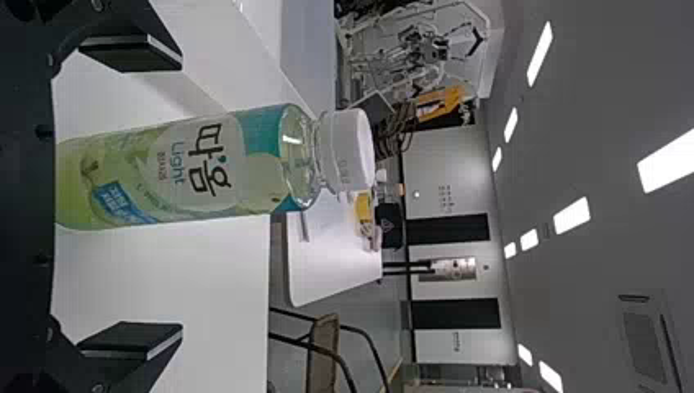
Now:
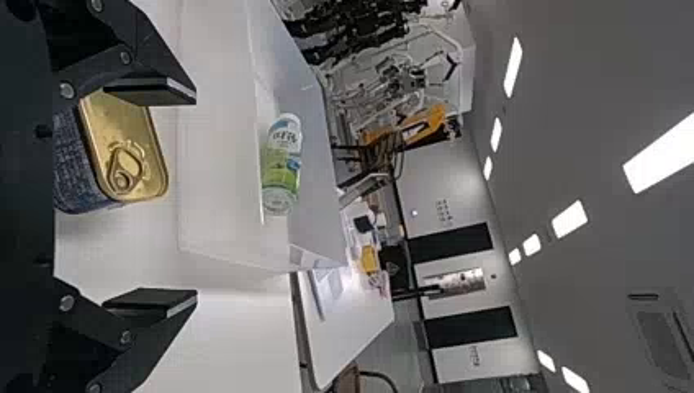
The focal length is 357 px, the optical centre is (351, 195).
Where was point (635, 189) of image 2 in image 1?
[646, 188]
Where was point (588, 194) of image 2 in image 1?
[594, 191]
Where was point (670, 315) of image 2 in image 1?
[657, 317]
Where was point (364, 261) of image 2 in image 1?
[358, 207]
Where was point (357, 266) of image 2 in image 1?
[351, 210]
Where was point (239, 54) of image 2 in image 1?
out of view
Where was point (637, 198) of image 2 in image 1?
[646, 199]
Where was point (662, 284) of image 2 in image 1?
[655, 287]
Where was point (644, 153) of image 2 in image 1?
[660, 152]
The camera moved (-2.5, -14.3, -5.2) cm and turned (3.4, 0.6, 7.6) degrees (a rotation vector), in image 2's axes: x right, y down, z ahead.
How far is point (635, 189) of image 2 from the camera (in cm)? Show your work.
Same point in image 1: (646, 188)
Lens distortion: small
Without the rotation = (646, 188) rotated by (-3.4, -0.6, -7.6) degrees = (637, 171)
Parallax in y = 171 - 189 = -18 px
Pixels from centre = 171 - 195 = -24 px
Depth = (focal length * move down - pixels from centre * move ahead) / parallax = (357 * (-14.3) - (-24) * (-5.2)) / (-18) = (-5105.1 - 124.8) / (-18) = -5229.9 / (-18) = 290.5 cm
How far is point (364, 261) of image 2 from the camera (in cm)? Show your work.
Same point in image 1: (358, 207)
Lens distortion: small
Without the rotation = (358, 207) rotated by (-3.4, -0.6, -7.6) degrees = (357, 227)
Parallax in y = 227 - 261 = -34 px
Pixels from centre = 227 - 195 = 32 px
Depth = (focal length * move down - pixels from centre * move ahead) / parallax = (357 * (-14.3) - 32 * (-5.2)) / (-34) = (-5105.1 - (-166.4)) / (-34) = -4938.7 / (-34) = 145.3 cm
